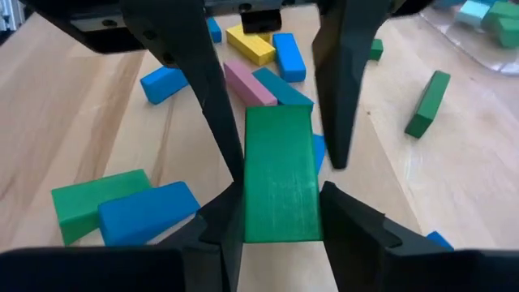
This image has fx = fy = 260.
- Provide the 3D position vector of the pink bar in the camera's frame, axes x right, y down, z forward, in millimetres.
= (-4, -47, 234)
